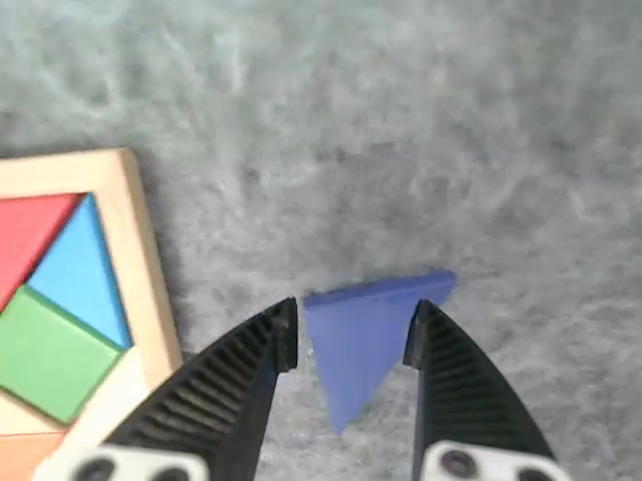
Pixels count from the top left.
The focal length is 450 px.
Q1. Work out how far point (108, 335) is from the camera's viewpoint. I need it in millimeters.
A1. 139 mm

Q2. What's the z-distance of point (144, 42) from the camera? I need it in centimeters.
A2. 12.2 cm

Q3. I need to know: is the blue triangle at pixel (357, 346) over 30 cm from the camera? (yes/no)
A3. no

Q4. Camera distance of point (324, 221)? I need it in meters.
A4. 0.136 m

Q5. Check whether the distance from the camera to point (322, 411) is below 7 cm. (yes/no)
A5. no

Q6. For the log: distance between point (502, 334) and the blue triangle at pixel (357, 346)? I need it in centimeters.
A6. 4.6 cm

